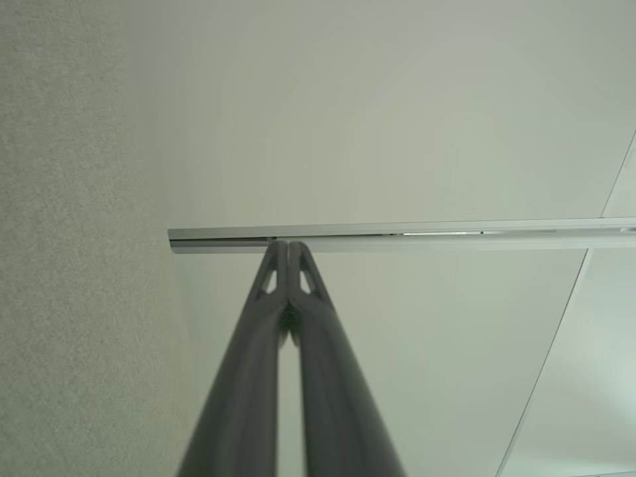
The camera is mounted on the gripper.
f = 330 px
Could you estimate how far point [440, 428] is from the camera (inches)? 37 inches
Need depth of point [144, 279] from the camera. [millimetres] 328 millimetres
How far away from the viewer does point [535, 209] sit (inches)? 28 inches
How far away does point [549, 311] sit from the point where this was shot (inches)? 32 inches
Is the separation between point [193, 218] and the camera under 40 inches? Yes
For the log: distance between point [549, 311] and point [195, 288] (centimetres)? 85 centimetres
